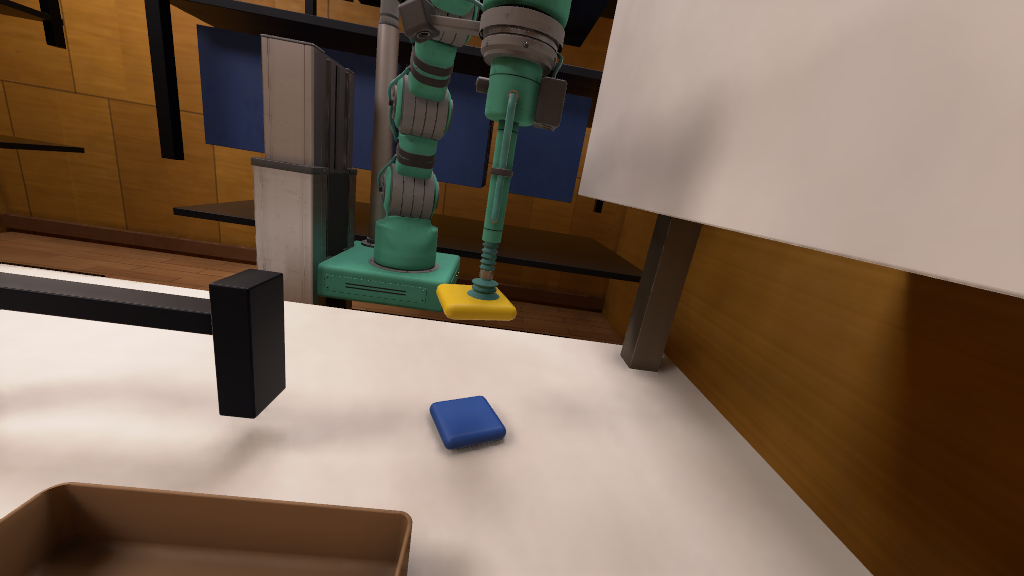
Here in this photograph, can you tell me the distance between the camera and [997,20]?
0.501ft

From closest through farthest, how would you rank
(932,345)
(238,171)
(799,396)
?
(932,345) < (799,396) < (238,171)

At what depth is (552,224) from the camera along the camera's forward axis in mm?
3015

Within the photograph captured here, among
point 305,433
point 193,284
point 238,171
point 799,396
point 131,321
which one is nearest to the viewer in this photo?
point 131,321

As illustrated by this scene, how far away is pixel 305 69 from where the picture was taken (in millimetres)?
708

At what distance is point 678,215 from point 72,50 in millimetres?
4185

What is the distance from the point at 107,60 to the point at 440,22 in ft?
12.59

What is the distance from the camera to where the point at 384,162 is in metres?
0.99

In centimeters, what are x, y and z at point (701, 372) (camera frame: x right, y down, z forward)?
(90.1, 40.2, 173.7)

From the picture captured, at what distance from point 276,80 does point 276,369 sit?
2.137ft

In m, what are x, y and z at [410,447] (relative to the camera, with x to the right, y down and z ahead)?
(-0.101, 0.159, 0.365)

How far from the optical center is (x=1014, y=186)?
14.1 centimetres

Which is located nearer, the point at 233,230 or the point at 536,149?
the point at 536,149

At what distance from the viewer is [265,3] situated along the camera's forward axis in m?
2.50

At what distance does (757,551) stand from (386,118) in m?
1.08

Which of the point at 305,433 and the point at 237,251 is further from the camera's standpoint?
the point at 237,251

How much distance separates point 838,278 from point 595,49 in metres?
2.32

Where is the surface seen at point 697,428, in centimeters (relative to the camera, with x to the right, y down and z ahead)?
(24.1, 18.3, 47.5)

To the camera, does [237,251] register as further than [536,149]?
Yes

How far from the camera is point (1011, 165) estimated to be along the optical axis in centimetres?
14.2

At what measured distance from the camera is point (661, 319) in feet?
1.92

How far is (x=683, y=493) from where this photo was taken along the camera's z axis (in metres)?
0.36

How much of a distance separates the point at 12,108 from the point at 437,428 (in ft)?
14.46
